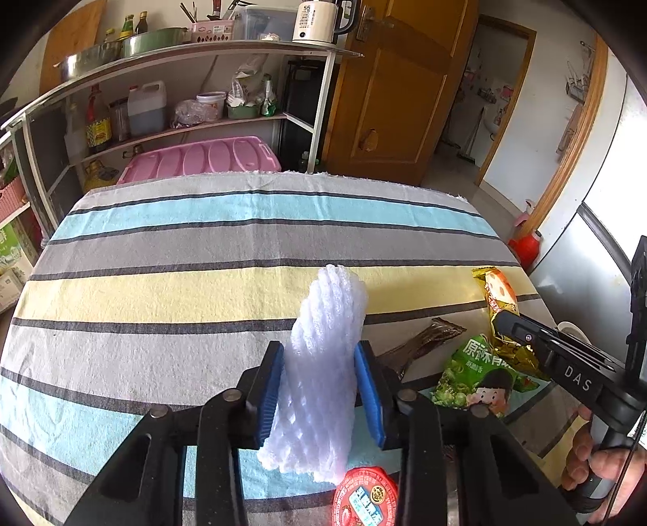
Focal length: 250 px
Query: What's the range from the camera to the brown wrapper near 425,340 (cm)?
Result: The brown wrapper near 425,340 sits about 13.3 cm away.
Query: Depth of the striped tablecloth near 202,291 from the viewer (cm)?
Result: It's roughly 15.3 cm from the lens.
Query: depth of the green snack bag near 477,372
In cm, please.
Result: 11.9 cm.
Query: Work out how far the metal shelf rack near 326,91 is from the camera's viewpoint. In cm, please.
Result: Estimated at 65.7 cm.
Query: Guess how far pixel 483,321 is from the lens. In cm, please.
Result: Pixel 483,321 sits about 18.0 cm away.
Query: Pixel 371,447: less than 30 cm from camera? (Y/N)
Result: Y
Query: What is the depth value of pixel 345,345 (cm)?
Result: I'd estimate 11.5 cm.
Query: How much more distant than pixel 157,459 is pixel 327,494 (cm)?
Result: Around 4.8 cm deeper.
